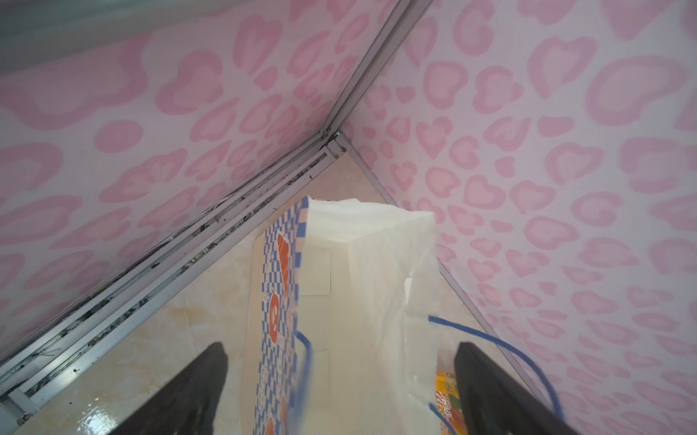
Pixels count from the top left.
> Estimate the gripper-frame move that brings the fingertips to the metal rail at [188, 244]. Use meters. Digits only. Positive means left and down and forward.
0.266, 0.150, 0.313
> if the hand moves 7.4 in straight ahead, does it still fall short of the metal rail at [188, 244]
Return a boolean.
true
